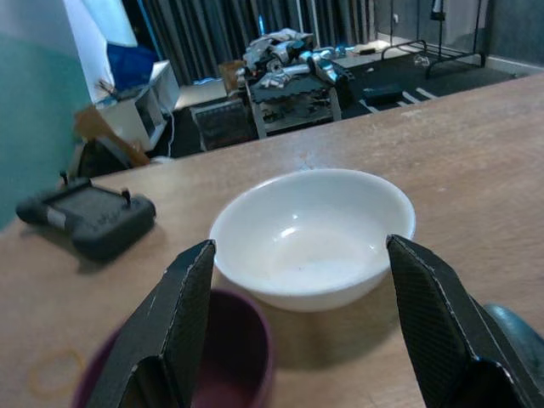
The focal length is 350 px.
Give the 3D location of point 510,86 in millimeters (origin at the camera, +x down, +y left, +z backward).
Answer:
(-173, -341, -497)

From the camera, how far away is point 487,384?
0.204 feet

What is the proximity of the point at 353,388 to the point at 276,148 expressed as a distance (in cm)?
35.5

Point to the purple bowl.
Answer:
(225, 357)

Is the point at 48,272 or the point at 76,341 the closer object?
the point at 76,341

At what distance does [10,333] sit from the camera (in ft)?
0.92

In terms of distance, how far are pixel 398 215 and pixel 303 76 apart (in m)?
1.65

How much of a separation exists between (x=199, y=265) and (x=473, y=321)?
6.6 cm

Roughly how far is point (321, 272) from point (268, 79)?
1.63 m

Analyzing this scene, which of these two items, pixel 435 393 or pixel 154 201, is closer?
pixel 435 393

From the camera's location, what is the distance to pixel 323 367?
19.4 centimetres

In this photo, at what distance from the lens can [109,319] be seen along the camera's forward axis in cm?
27.1

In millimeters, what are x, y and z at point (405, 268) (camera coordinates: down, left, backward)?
(17, -35, -93)

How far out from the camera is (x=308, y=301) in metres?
0.21

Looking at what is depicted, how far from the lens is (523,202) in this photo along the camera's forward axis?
0.28 metres

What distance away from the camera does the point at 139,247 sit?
345mm

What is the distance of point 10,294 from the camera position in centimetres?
32.6

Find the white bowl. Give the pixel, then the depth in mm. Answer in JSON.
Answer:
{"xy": [313, 235], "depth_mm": 290}

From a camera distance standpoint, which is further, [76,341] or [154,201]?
[154,201]
